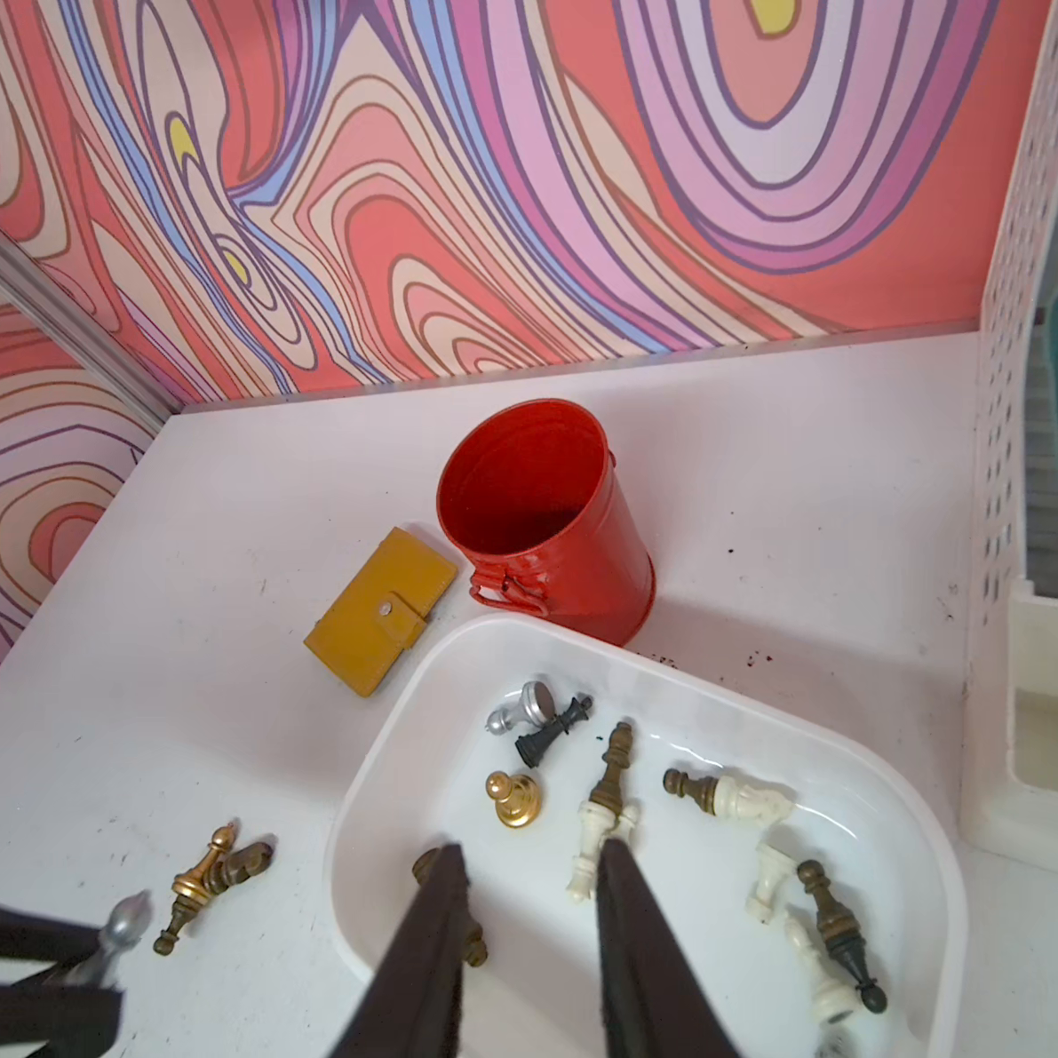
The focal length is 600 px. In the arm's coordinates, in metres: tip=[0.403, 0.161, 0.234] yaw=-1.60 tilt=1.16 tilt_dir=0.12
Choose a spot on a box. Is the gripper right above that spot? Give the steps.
Box: pixel (358, 831)
Going straight down, the gripper lands at: (710, 980)
Offset right in the image ≈ -0.162 m
Offset up in the image ≈ 0.057 m
Image right, in the arm's axes = (cos(yaw), sin(yaw)) = (cos(-1.60), sin(-1.60)) = (-0.029, -1.000)
Image up, in the arm's axes = (-sin(yaw), cos(yaw)) = (1.000, -0.029)
Move = offset right * image right + offset up * image up = -0.162 * (-0.029, -1.000) + 0.057 * (1.000, -0.029) = (0.062, 0.160) m
New position = tip + move = (0.403, 0.161) + (0.062, 0.160) = (0.465, 0.321) m
Distance to move = sqrt(0.062^2 + 0.160^2) = 0.172 m
Lined up (within 0.02 m)? 0.172 >= 0.02, so no
